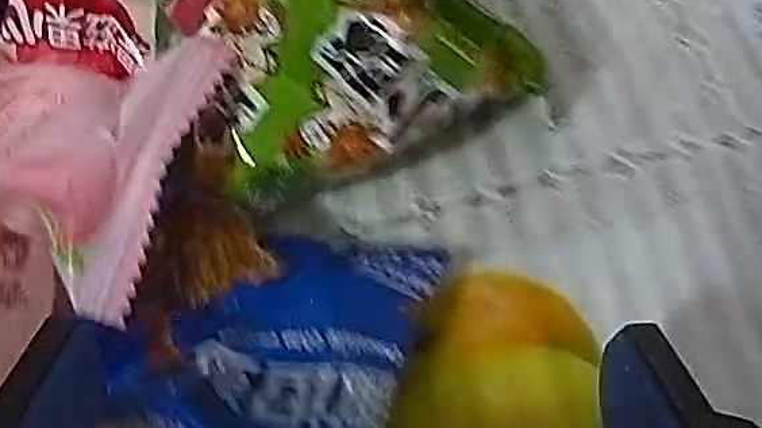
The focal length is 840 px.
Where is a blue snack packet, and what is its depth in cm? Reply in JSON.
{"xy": [276, 369], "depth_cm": 12.7}
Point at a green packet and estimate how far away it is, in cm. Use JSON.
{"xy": [358, 41], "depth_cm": 14.2}
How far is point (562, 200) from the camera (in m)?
0.158
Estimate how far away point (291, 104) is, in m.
0.150
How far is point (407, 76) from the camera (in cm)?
14.5
